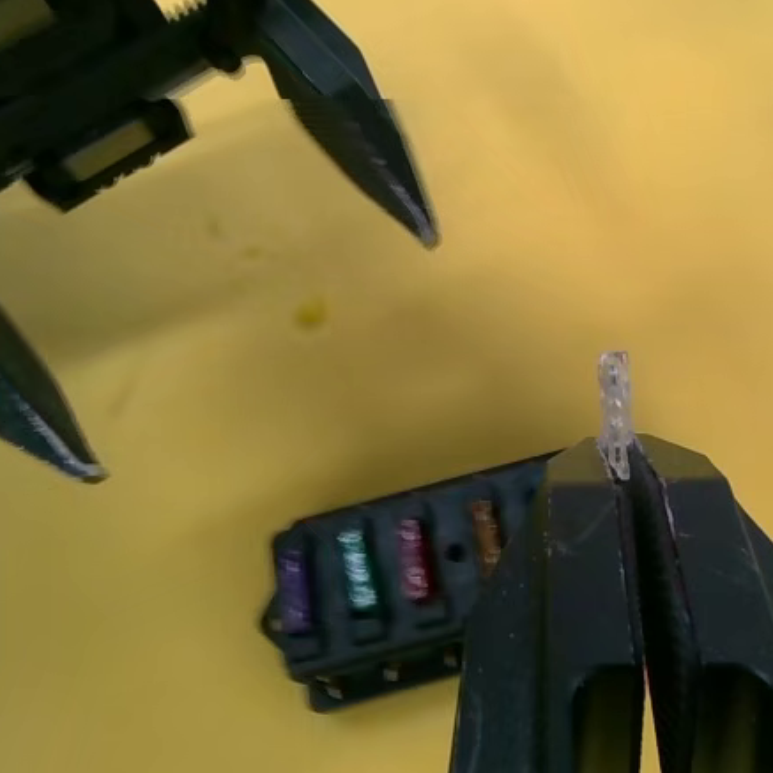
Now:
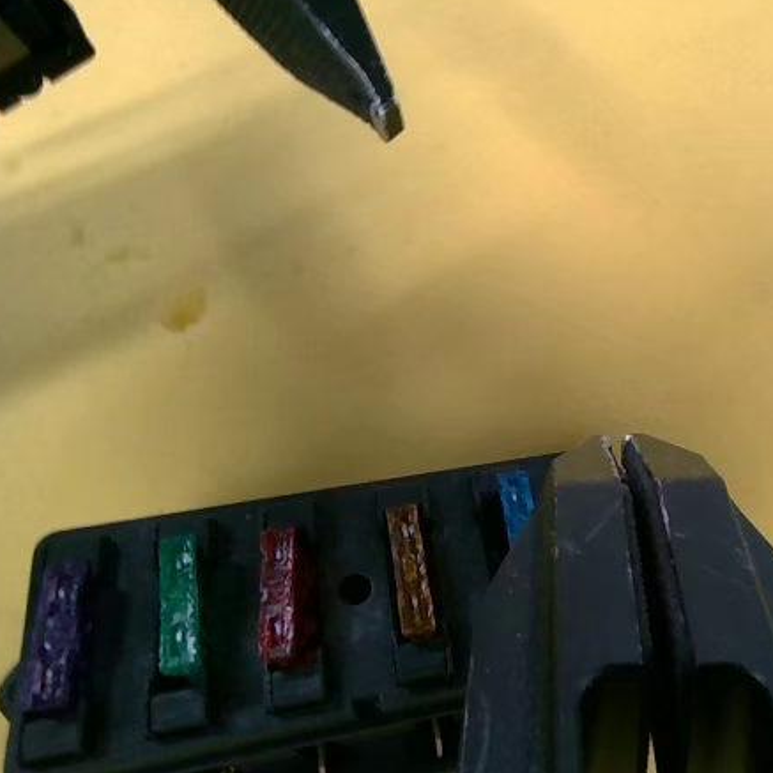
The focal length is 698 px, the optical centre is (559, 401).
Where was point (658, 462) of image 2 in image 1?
on the gripper
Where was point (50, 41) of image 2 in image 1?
moved
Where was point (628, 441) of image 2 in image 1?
on the gripper
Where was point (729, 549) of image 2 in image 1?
on the gripper
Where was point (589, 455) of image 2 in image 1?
on the gripper
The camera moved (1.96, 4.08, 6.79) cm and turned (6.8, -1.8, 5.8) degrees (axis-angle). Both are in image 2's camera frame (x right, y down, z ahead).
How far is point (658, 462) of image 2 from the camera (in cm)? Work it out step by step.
Match in image 1: it moves with the camera, so can't triangulate
Depth by eye ~ 8.2 cm
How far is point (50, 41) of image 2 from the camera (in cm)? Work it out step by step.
Match in image 1: it moved, so can't triangulate
Depth by eye ~ 12.7 cm
